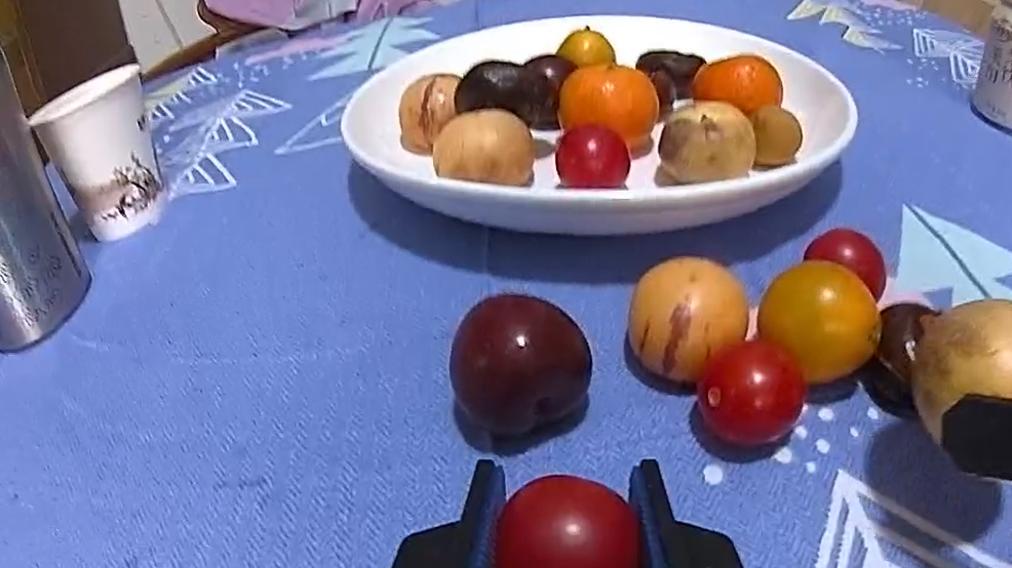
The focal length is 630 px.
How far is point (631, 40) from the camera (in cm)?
39.0
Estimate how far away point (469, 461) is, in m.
0.181
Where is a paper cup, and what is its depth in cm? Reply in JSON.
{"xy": [103, 154], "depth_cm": 26.1}
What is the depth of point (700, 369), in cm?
18.7
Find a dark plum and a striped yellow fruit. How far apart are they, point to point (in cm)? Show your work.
Dark plum: pixel (520, 364), depth ~ 16.8 cm
Striped yellow fruit: pixel (685, 318), depth ~ 18.4 cm
Difference in the image plane ~ 4.9 cm
Depth difference = 18.4 - 16.8 = 1.6 cm
Straight-line distance = sqrt(difference in the image plane**2 + depth difference**2) = sqrt(4.9**2 + 1.6**2) = 5.2 cm
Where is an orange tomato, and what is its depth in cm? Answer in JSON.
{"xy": [818, 320], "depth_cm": 17.5}
